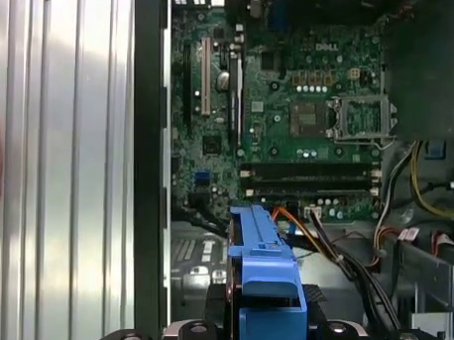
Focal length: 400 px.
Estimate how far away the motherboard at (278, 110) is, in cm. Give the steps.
Real size ≈ 19.9 cm
Edge pixels: (275, 205), (282, 32)
Apparent size = √((282 − 275)² + (205 − 32)²) = 173 px
Distance from the camera = focal length × real size / apparent size = 400 × 19.9 / 173 = 46.0 cm
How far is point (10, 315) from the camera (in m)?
0.462
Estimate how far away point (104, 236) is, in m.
0.465
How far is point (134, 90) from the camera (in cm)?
29.2
